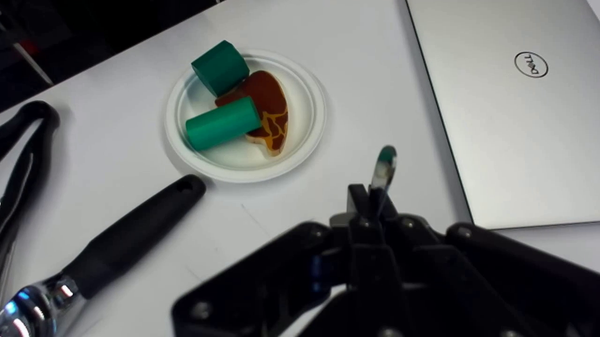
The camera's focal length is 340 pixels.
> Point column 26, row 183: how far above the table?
around 18 mm
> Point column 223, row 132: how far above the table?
around 28 mm
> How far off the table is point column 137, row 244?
around 21 mm
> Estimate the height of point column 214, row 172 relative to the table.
around 16 mm
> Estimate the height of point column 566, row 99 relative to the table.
around 15 mm
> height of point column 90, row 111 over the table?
around 0 mm
